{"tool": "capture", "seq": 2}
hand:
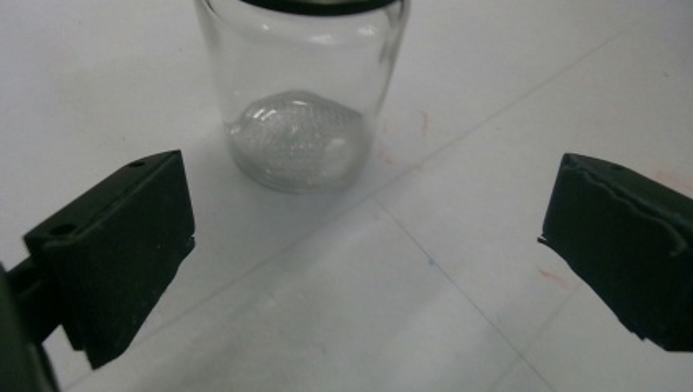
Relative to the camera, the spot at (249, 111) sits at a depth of 19 centimetres.
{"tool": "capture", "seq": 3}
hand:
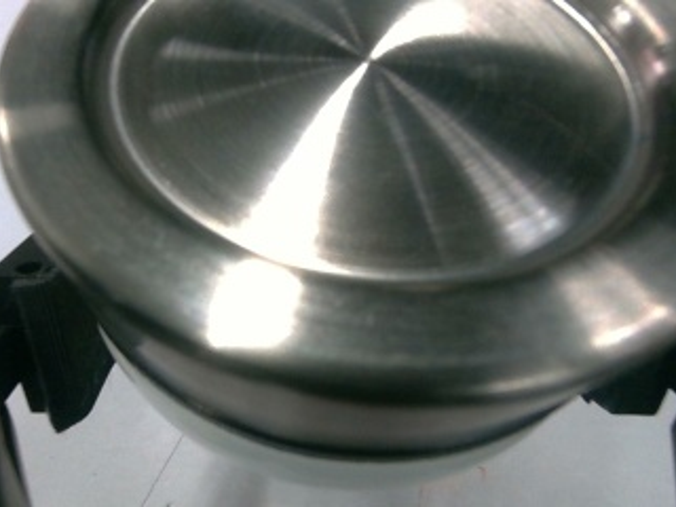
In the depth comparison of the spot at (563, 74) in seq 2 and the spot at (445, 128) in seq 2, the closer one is the spot at (445, 128) in seq 2.
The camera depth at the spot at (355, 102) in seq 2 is 21 centimetres.
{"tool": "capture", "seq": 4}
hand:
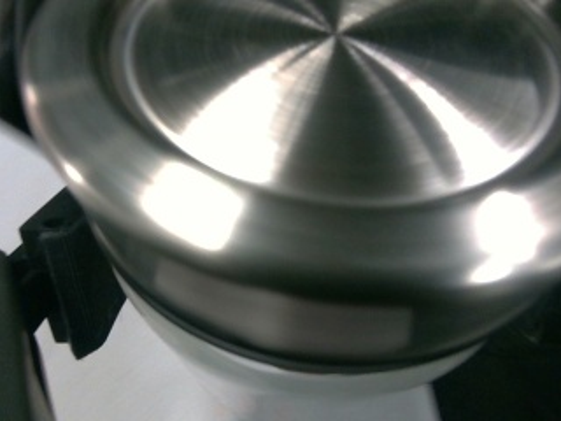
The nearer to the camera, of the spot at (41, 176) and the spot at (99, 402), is the spot at (99, 402).
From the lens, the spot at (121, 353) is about 20 centimetres away.
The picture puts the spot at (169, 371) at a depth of 19 centimetres.
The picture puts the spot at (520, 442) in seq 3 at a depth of 19 centimetres.
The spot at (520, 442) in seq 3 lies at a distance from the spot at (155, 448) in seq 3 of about 14 centimetres.
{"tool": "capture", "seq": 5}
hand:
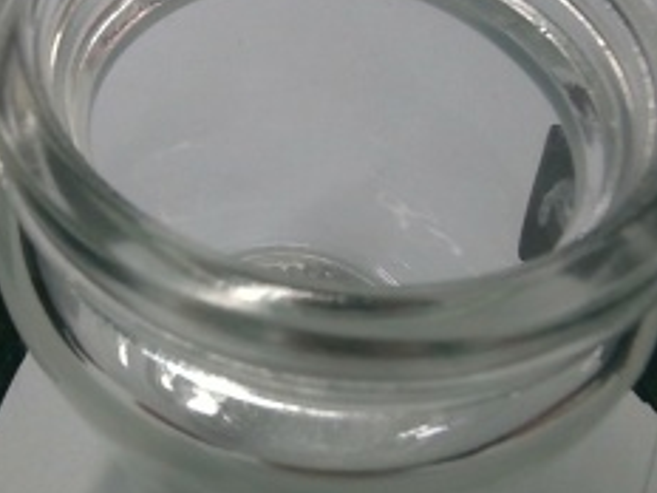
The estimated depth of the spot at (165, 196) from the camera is 17 centimetres.
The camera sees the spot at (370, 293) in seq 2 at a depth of 15 centimetres.
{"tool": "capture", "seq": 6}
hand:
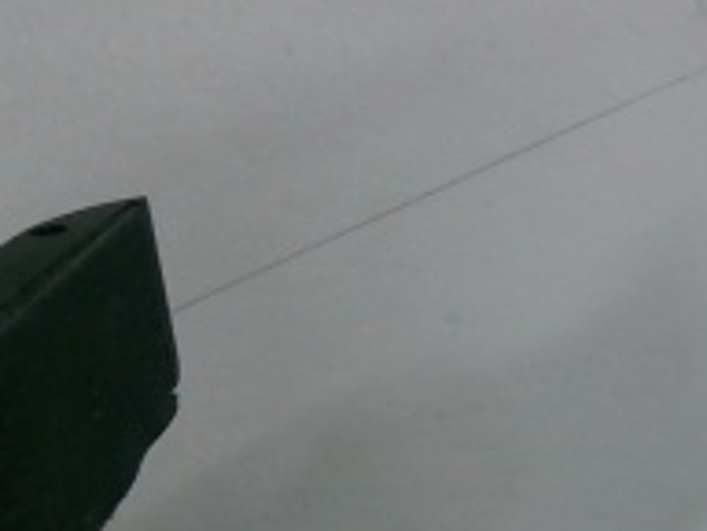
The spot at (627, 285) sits 15 centimetres from the camera.
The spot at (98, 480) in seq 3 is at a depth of 16 centimetres.
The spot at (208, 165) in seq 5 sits 18 centimetres from the camera.
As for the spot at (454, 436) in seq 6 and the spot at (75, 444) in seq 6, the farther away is the spot at (454, 436) in seq 6.
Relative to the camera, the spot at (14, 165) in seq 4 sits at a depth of 26 centimetres.
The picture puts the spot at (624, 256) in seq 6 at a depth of 15 centimetres.
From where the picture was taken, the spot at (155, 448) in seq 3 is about 17 centimetres away.
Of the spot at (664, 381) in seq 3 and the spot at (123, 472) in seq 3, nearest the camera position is the spot at (664, 381) in seq 3.
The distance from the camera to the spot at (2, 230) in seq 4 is 23 centimetres.
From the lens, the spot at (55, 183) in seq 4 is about 26 centimetres away.
